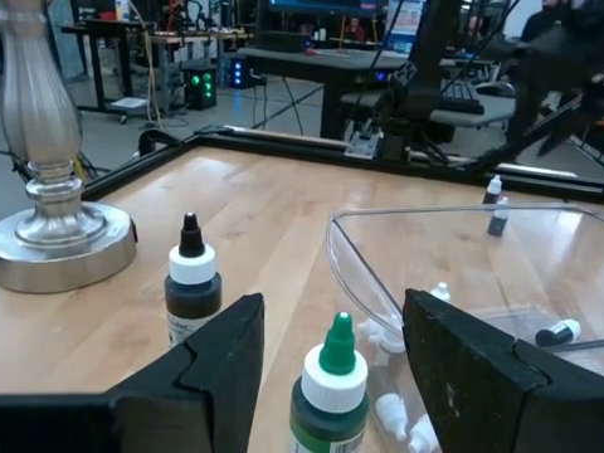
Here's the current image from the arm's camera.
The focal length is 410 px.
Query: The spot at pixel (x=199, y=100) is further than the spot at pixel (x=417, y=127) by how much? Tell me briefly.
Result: Estimated 118.6in.
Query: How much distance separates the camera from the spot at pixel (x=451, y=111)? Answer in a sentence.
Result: The camera is 36.1in from the spot at pixel (x=451, y=111).
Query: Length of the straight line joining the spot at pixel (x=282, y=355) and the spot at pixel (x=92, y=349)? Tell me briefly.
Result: 5.4in
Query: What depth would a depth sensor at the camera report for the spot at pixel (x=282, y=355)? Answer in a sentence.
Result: It's roughly 11.9in from the lens.
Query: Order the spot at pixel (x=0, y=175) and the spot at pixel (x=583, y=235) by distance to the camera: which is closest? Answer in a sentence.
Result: That's the spot at pixel (x=583, y=235).
